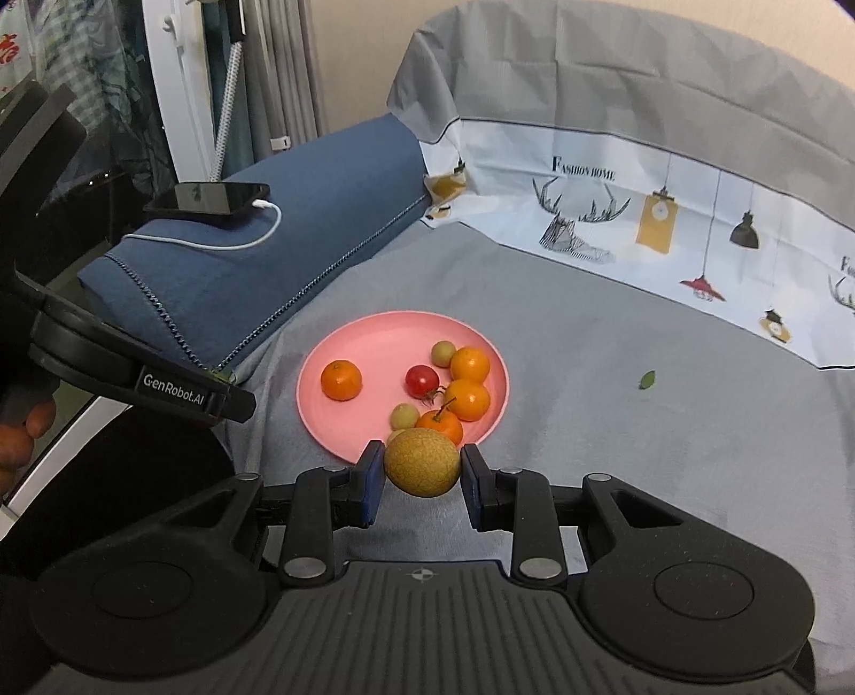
**Which horizontal direction in the frame leads the phone to the orange at x=340, y=377?**
right

**To reach the pink plate at x=393, y=341 in this image, which way should the blue cushion at x=348, y=189 go vertically?**
down

**In the picture, does the path from the orange at x=340, y=377 to the phone go down or up?**
up

**For the phone to end up at the blue cushion at x=348, y=189, does it shift right or left?**
right

**In the wrist camera image, does the pink plate at x=393, y=341 need to be moved right or left to be at the phone?**
left

